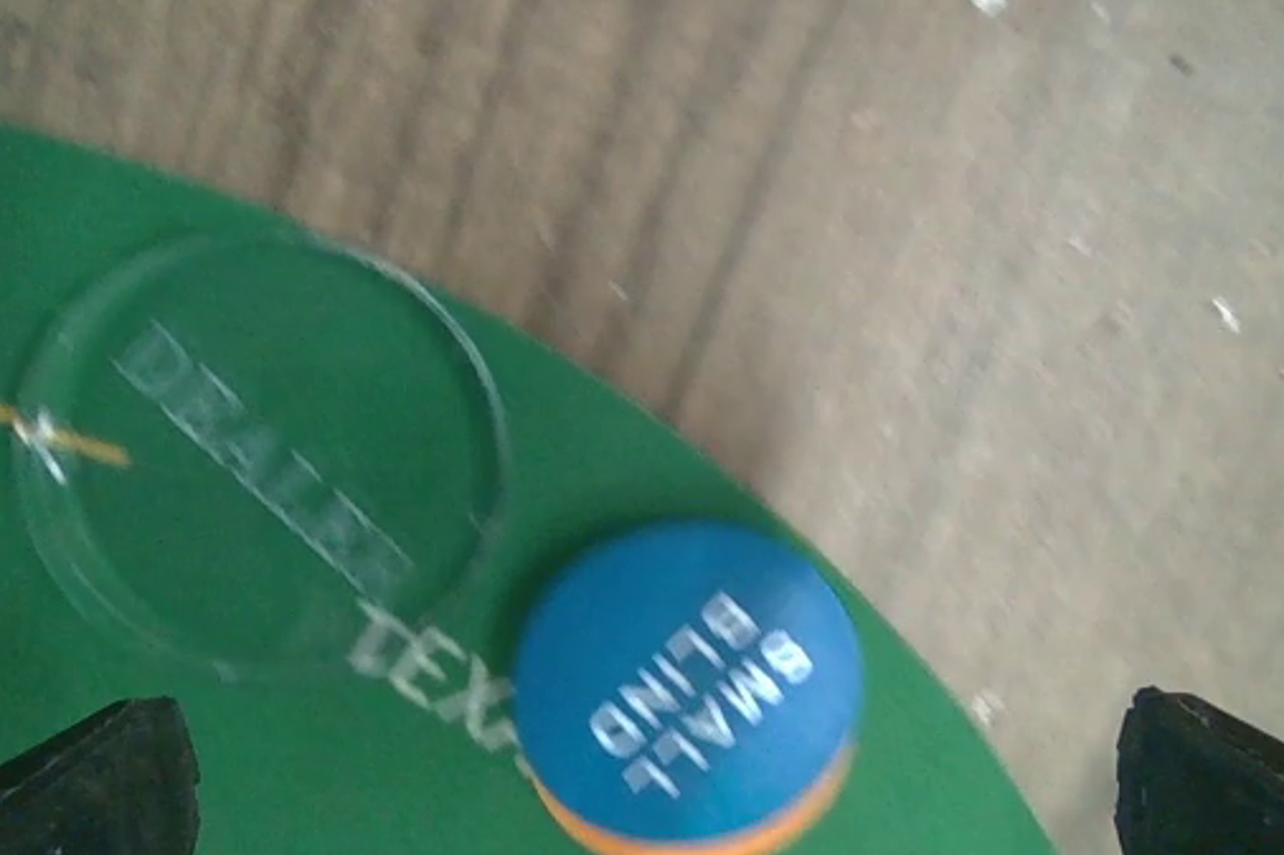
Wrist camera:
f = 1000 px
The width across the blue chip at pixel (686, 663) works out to 4.8 cm.
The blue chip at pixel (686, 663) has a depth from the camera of 13.6 cm.
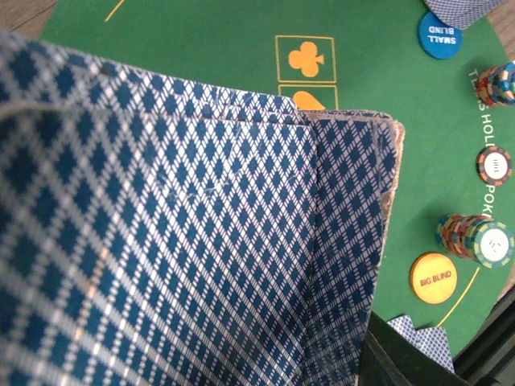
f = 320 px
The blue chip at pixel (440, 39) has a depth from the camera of 31.0 cm.
